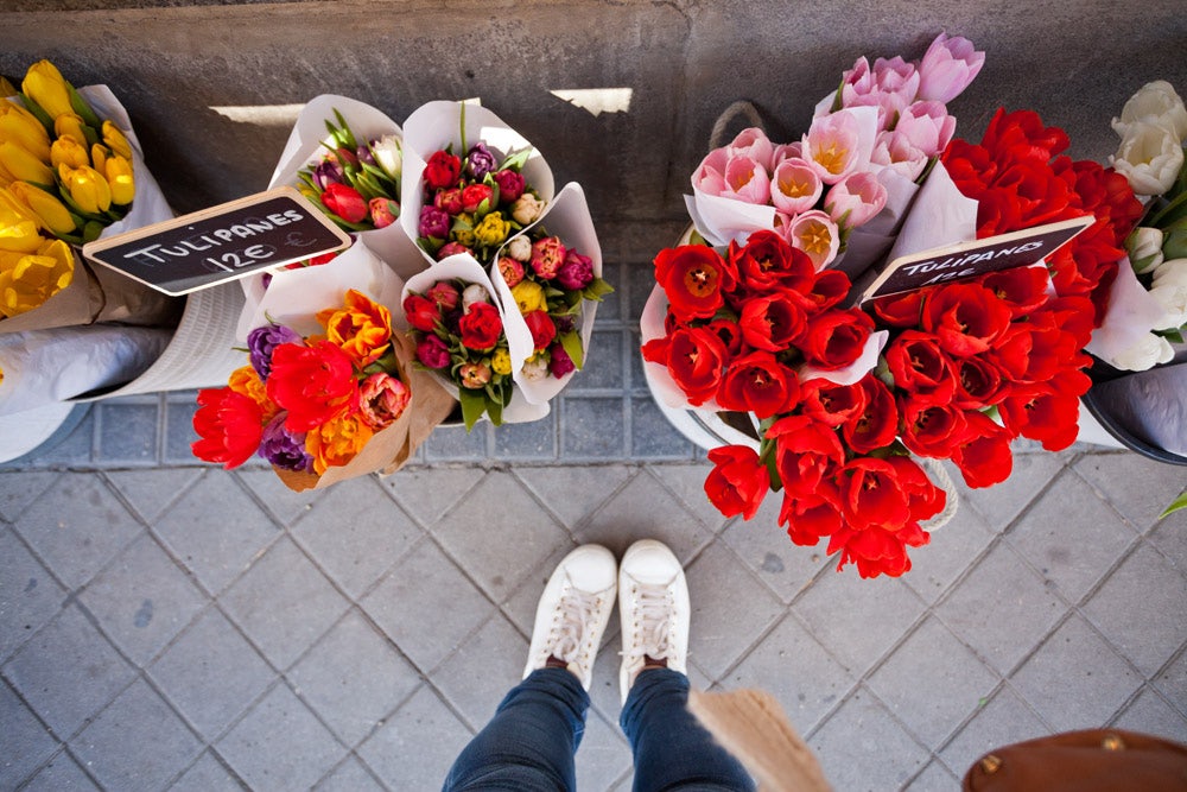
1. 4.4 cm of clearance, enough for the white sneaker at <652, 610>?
no
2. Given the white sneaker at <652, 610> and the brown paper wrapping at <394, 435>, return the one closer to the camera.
the brown paper wrapping
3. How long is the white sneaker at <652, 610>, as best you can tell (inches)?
9.6 in
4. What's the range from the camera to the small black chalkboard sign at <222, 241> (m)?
0.699 m
